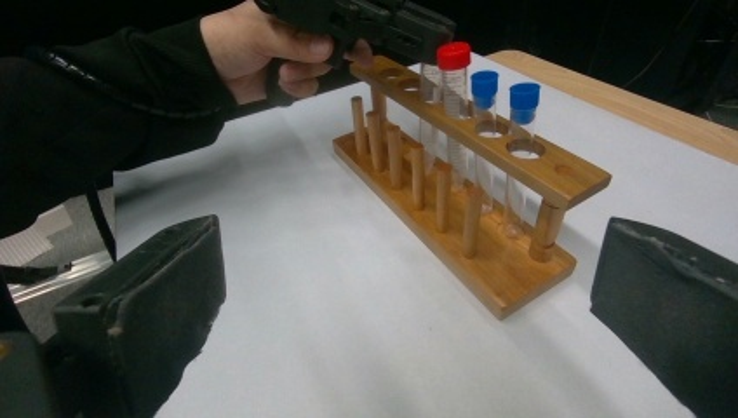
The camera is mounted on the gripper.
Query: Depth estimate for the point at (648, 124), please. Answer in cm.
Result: ~42.0 cm.
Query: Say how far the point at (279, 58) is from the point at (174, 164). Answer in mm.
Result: ~199 mm.
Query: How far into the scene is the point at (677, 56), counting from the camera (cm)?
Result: ~123.9 cm.
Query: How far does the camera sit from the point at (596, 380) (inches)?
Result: ~8.1 in.
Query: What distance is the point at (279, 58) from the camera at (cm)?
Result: ~29.8 cm.
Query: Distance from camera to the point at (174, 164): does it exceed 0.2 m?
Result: Yes.
